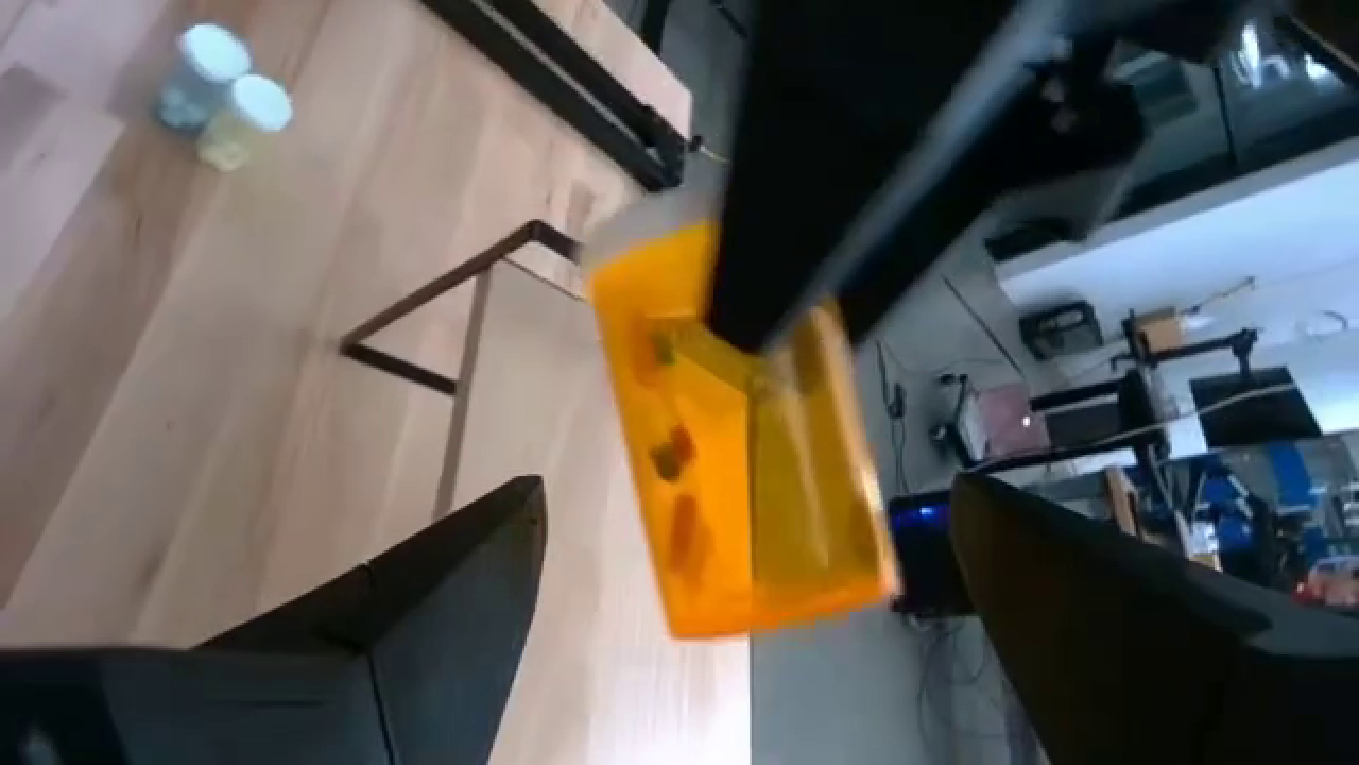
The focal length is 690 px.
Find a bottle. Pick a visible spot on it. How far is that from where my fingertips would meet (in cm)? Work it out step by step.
Where the fingertips would meet: at (760, 498), depth ≈ 10.9 cm
Bottle: at (744, 457), depth ≈ 11.7 cm
Forward = object depth - fingertip depth = 11.7 - 10.9 = 0.8 cm
Right of the fingertips ≈ -0.2 cm
Down from the fingertips ≈ -0.6 cm
Distance = √(forward² + right² + down²) = √(0.8² + (-0.2)² + (-0.6)²) = 1.0 cm
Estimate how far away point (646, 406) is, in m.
0.123
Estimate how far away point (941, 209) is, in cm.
13.0
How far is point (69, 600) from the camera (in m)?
0.282
